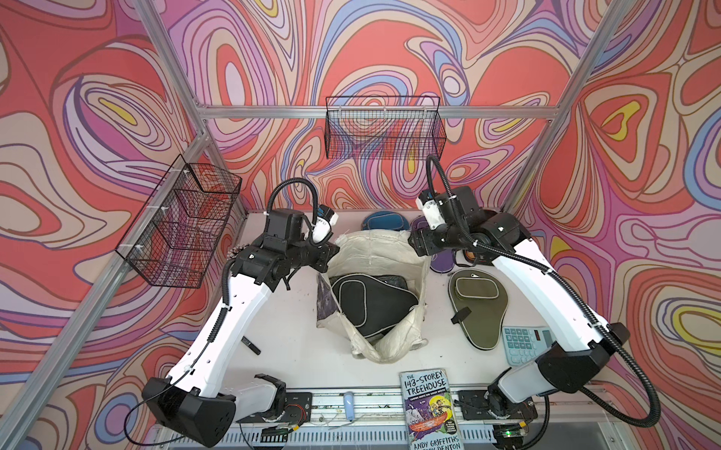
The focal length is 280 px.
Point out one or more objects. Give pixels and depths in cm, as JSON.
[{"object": "green paddle case", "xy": [472, 288], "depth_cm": 98.1}, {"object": "black paddle case", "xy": [371, 305], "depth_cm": 83.4}]
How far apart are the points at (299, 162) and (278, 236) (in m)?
0.63
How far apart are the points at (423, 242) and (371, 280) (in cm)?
31.1
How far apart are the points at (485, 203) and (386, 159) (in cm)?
51.6
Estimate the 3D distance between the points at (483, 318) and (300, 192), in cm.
85.0
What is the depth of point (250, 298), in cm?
44.7
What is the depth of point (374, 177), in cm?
114.4
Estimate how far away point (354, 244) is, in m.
0.78
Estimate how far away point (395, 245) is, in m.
0.77
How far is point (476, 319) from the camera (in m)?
0.89
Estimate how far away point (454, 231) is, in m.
0.56
